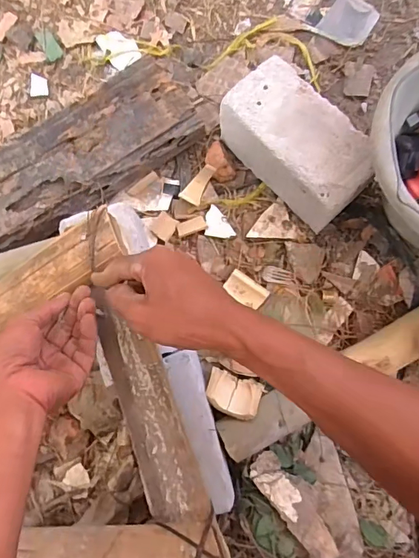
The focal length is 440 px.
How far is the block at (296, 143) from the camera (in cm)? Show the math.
Endpoints: (237, 83), (355, 197)
Physical size ≈ 21.8 cm
Size in pixels = √((355 - 237)² + (197 - 83)²) = 164 px
Depth = focal length × physical size / size in pixels = 440 × 21.8 / 164 = 58.5 cm
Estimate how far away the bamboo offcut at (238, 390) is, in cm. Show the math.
Endpoints: (206, 386), (259, 404)
Physical size ≈ 6.9 cm
Size in pixels = √((259 - 206)² + (404 - 386)²) = 56 px
Depth = focal length × physical size / size in pixels = 440 × 6.9 / 56 = 54.2 cm
